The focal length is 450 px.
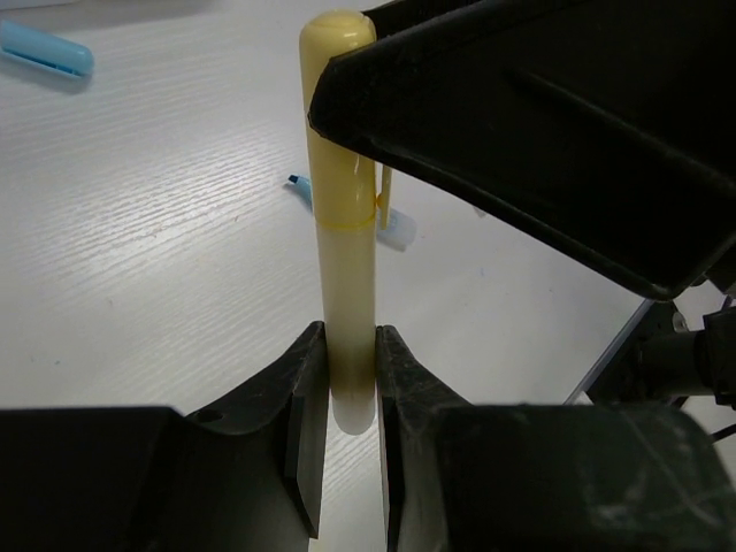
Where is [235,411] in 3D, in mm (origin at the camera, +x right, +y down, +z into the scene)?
(-23, 22, 77)

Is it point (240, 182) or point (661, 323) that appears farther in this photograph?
point (661, 323)

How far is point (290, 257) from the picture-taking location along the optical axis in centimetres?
30.0

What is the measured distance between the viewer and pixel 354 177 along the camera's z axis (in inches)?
3.84

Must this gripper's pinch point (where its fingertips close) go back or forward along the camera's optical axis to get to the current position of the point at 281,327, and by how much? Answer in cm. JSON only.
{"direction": "forward", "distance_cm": 13.8}

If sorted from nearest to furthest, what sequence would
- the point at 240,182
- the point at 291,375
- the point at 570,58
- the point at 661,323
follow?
1. the point at 570,58
2. the point at 291,375
3. the point at 240,182
4. the point at 661,323

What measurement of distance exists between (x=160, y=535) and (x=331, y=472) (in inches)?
2.97

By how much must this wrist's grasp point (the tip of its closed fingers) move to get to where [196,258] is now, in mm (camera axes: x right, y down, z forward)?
(-100, -31, 120)

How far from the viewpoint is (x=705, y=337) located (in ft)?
1.291

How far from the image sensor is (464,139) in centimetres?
8.4

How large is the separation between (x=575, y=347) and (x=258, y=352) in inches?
11.93

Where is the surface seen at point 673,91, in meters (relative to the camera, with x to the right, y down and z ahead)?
(0.051, -0.033, 0.076)

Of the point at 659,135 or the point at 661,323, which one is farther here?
the point at 661,323

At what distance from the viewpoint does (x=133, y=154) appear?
26.5 cm

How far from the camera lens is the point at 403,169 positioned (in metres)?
0.087

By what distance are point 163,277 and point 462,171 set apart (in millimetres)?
221

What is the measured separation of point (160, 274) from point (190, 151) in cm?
8.2

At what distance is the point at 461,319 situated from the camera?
362 mm

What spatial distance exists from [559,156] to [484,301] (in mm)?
305

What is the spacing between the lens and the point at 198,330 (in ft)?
0.860

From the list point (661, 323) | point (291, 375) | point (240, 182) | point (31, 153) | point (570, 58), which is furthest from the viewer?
point (661, 323)

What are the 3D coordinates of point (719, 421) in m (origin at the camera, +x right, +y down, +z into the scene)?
(0.411, 0.164, 0.526)

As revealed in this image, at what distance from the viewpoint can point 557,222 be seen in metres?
0.087

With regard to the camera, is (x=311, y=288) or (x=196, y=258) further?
(x=311, y=288)

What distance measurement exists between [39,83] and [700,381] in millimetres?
543

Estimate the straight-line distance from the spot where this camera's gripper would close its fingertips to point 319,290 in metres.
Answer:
0.159

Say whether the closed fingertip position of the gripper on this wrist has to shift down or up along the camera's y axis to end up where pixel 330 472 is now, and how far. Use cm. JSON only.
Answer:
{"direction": "down", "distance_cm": 2.6}
